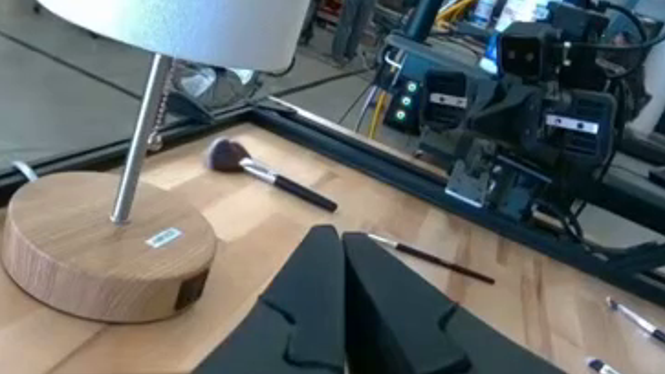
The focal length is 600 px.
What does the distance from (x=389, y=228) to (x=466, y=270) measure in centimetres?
6.4

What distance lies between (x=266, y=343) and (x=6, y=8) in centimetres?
309.7

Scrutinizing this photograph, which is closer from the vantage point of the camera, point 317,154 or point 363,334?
point 363,334

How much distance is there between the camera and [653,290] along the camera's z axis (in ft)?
1.78

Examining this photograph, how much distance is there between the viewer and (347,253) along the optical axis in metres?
0.10

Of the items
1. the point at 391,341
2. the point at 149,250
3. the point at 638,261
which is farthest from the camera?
the point at 638,261

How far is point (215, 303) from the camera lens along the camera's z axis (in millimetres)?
323

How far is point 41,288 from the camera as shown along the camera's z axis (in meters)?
0.28

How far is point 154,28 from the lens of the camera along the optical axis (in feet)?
0.90

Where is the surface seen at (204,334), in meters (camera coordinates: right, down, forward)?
(-0.065, 0.074, 0.300)

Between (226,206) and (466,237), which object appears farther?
(466,237)

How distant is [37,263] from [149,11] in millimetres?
134

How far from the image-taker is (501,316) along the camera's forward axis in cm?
41.6

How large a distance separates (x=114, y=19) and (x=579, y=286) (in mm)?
411

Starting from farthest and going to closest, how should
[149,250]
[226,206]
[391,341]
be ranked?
[226,206] > [149,250] > [391,341]

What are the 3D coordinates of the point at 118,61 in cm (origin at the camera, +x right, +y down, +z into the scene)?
(-95.4, -55.7, 255.1)

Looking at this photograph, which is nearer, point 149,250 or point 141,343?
point 141,343

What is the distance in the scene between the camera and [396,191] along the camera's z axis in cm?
52.5

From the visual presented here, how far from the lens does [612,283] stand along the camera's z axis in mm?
543

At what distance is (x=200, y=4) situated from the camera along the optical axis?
27.6 centimetres

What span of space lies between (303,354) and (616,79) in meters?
0.57

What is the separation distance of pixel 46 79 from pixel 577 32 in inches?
84.38

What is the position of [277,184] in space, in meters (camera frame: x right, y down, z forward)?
(-0.043, -0.002, 0.453)
